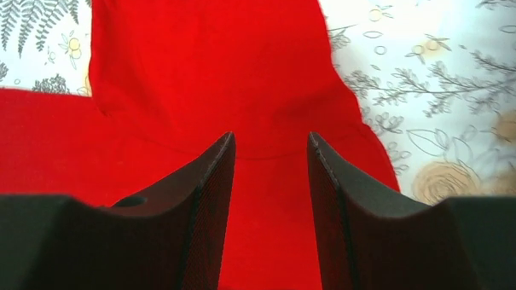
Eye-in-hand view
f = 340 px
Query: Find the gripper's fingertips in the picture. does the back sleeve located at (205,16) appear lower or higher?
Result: higher
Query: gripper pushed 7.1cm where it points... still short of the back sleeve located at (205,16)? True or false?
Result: true
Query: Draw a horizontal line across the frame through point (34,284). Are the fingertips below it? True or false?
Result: false
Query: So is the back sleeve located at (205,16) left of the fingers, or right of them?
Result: left
